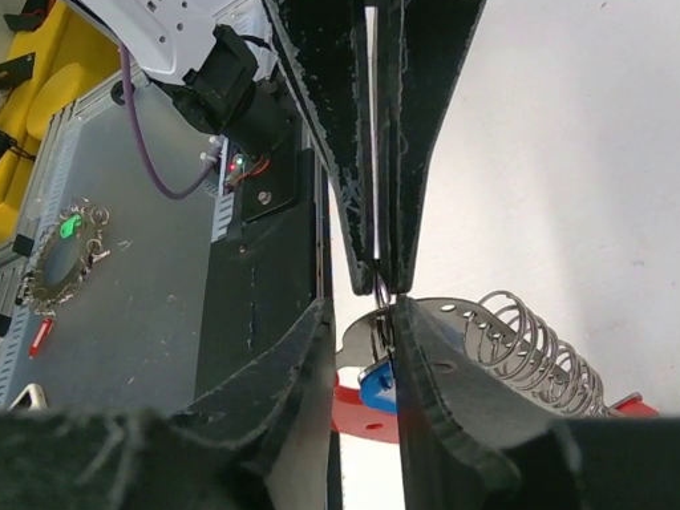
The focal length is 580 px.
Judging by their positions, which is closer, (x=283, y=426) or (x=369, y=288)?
(x=283, y=426)

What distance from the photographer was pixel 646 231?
0.35 metres

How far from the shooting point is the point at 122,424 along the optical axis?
0.111 feet

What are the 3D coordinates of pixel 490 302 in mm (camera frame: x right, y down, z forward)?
(105, 33, 394)

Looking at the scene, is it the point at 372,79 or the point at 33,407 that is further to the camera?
the point at 33,407

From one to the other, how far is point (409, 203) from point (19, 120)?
2778 mm

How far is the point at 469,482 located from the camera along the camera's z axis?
0.148ft

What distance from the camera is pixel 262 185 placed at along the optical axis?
1.923ft

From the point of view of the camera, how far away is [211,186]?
2.140 ft

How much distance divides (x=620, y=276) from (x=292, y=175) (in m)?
0.32

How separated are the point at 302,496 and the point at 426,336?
0.04 meters

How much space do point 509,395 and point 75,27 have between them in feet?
10.19

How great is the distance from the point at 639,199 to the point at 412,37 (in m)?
0.31

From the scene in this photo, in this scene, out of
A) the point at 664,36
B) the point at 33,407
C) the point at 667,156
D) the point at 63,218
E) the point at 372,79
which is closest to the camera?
the point at 372,79

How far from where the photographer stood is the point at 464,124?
0.47m

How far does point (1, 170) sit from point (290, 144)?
213.4 cm

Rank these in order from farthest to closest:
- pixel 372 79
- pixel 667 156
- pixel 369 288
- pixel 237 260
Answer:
pixel 237 260
pixel 667 156
pixel 369 288
pixel 372 79

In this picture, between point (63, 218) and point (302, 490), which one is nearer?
point (302, 490)

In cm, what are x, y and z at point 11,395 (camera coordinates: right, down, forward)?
(-39.5, 16.8, 70.9)

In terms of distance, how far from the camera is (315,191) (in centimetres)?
54.7

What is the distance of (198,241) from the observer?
2.039 feet

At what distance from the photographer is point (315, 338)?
0.11 meters

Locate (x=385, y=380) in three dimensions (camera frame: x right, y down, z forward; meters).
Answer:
(0.013, 0.035, 0.162)
